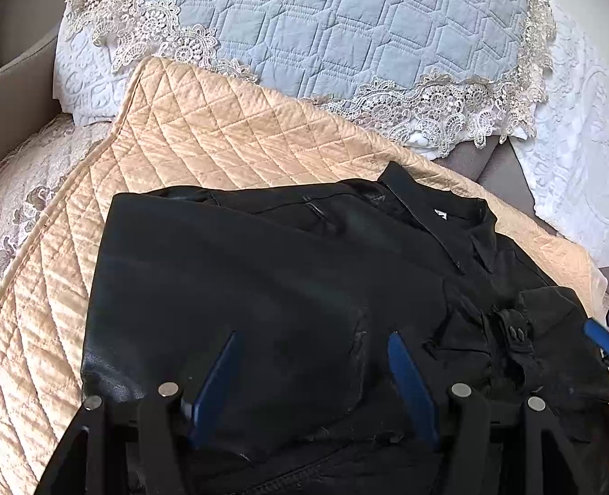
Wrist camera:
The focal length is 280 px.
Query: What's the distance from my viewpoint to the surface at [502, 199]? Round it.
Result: Around 16 in.
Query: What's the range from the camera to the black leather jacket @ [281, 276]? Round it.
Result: Roughly 7 in from the viewpoint.
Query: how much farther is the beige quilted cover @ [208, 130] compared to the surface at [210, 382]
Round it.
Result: Estimated 7 in.
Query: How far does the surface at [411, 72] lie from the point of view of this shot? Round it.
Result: The depth is 10 in.
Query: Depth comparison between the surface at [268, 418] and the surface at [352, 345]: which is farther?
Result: the surface at [352, 345]
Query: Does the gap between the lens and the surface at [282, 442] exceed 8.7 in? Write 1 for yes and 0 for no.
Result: 0
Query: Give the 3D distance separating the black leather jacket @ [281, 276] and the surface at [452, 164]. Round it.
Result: Roughly 12 in.
